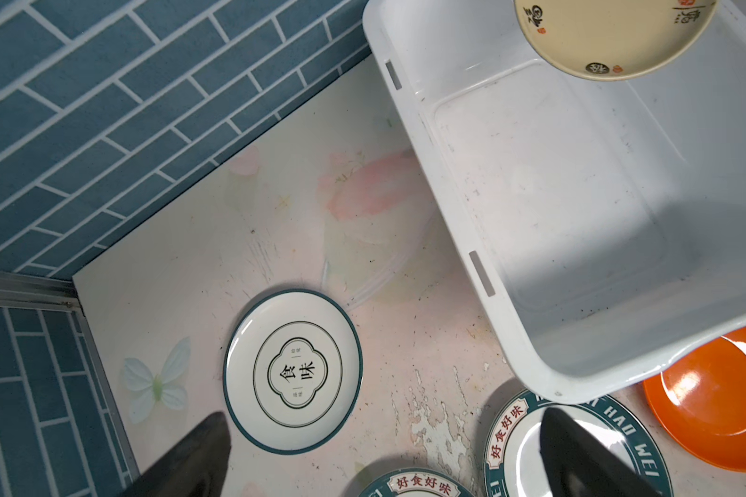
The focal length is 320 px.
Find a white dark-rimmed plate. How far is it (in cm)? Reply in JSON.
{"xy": [293, 370], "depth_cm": 40.5}
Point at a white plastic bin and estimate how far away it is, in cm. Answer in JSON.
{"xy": [644, 205], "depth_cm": 39.5}
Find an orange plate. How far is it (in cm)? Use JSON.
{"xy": [729, 401], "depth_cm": 33.8}
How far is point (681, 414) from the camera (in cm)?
34.0
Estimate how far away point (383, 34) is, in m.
0.339
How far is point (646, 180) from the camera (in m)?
0.399
